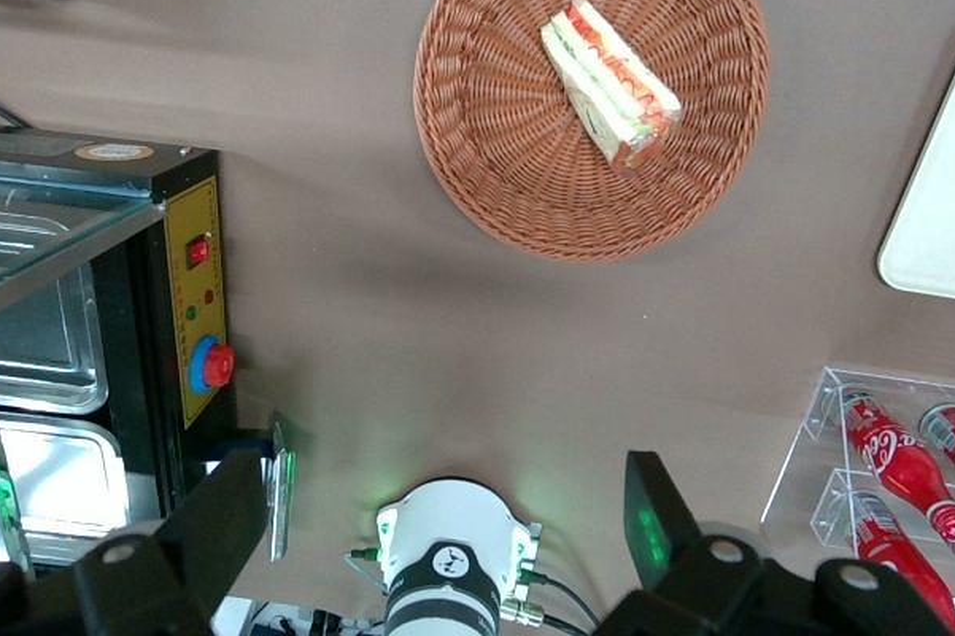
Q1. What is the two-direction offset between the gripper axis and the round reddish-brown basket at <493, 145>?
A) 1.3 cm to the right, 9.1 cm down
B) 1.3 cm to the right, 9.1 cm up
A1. B) 1.3 cm to the right, 9.1 cm up

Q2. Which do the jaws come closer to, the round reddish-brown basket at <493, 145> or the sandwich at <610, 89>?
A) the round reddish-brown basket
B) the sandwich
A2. B) the sandwich

